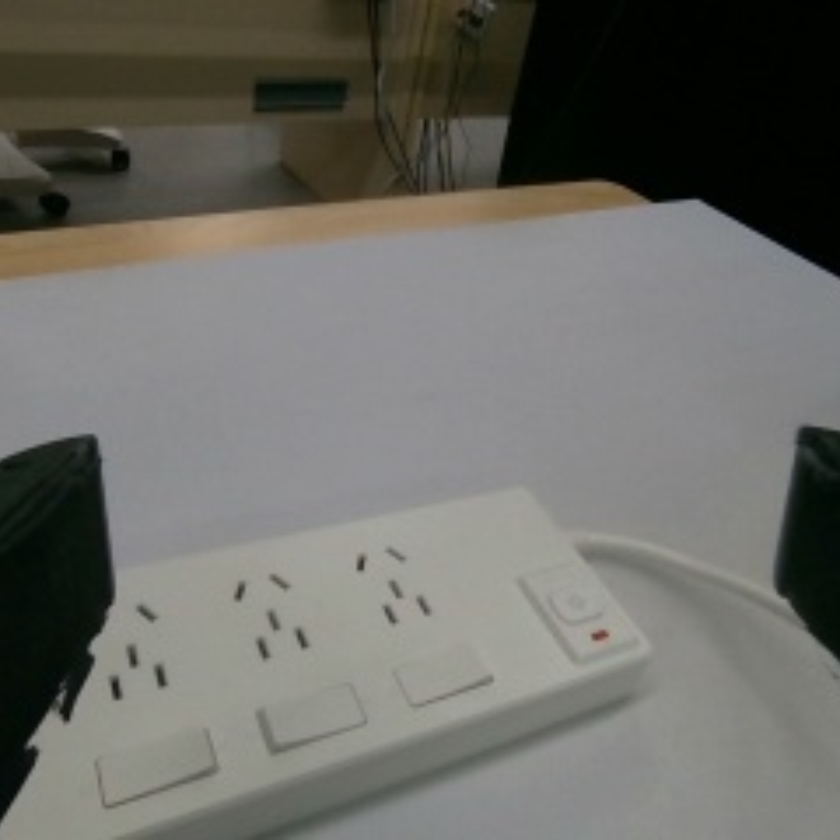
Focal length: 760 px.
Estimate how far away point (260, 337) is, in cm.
41.6
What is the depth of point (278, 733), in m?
0.212
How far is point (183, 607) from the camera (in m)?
0.241
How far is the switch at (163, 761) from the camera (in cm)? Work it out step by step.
Real size ≈ 2.9 cm
Edge pixels: (101, 783), (211, 746)
Size in pixels = √((211 - 101)² + (783 - 746)²) = 116 px
Distance from the camera = focal length · real size / size in pixels = 760 · 2.9 / 116 = 19.0 cm
